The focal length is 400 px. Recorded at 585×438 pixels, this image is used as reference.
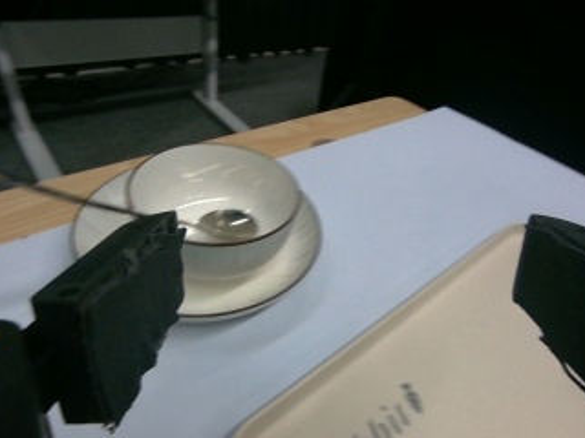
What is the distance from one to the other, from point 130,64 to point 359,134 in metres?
1.876

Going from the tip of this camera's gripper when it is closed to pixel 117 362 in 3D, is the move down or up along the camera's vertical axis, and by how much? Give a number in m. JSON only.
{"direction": "down", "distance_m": 0.017}

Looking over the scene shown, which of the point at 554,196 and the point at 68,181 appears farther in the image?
the point at 554,196

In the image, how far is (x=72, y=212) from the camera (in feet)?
1.213

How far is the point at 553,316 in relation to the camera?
8.1 centimetres

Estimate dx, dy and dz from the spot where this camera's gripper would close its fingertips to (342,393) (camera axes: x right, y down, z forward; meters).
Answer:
(0.016, 0.101, 0.131)

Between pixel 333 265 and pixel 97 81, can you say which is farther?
pixel 97 81

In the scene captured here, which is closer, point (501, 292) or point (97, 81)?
point (501, 292)

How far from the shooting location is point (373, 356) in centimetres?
26.7

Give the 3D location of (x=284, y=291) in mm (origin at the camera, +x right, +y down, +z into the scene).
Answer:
(-5, 48, 265)

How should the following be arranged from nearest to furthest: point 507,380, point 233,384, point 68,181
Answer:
1. point 233,384
2. point 507,380
3. point 68,181

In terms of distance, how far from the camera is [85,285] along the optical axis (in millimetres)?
64

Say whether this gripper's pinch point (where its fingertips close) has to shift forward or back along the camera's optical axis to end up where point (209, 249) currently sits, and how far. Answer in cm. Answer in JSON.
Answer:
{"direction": "forward", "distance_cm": 12.2}

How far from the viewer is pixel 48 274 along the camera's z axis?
0.952 feet

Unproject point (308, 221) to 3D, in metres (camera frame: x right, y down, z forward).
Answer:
(0.013, 0.002, 0.329)

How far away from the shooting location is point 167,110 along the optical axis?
5.990 feet

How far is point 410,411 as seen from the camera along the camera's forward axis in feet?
0.790

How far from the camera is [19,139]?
1464 mm

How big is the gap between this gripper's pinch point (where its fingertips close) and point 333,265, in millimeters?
224

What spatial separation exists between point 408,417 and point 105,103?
6.287 feet

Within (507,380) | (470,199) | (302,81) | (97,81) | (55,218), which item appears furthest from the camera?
(302,81)

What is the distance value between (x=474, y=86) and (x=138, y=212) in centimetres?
122.5

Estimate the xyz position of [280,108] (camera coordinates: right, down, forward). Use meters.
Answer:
(-0.057, -0.553, 1.991)

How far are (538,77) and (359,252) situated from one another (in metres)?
0.975

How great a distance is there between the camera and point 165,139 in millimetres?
1637

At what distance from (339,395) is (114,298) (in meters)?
0.209

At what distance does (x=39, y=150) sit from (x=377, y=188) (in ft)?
4.616
